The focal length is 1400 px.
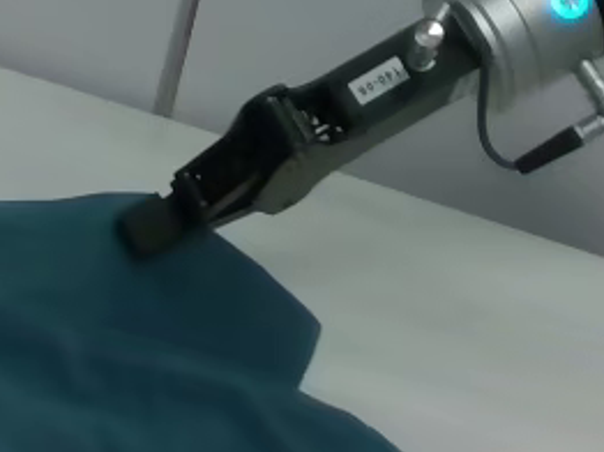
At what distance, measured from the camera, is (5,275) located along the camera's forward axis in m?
0.51

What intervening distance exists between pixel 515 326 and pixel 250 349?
161 mm

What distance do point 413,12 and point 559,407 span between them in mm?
259

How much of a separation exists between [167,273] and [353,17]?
0.28 meters

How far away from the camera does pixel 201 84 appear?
2.578 feet

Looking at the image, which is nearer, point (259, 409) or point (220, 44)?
point (259, 409)

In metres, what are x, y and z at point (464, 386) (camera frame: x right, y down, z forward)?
(0.063, 0.062, 0.564)

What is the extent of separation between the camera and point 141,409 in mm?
454

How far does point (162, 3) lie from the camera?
77.4 centimetres

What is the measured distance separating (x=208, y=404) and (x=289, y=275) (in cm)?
16.7

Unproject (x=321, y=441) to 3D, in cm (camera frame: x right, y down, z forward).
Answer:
(0.6, 6.9, 45.6)

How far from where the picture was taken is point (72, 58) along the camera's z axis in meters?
0.80

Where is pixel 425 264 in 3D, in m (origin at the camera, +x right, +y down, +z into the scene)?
(0.059, 0.018, 0.683)

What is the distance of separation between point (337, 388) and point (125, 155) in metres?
0.23

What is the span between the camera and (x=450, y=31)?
18.94 inches

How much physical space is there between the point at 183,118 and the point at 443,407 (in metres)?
0.31

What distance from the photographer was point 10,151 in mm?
676

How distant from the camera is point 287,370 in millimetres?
524

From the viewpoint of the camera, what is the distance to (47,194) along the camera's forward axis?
0.63 metres
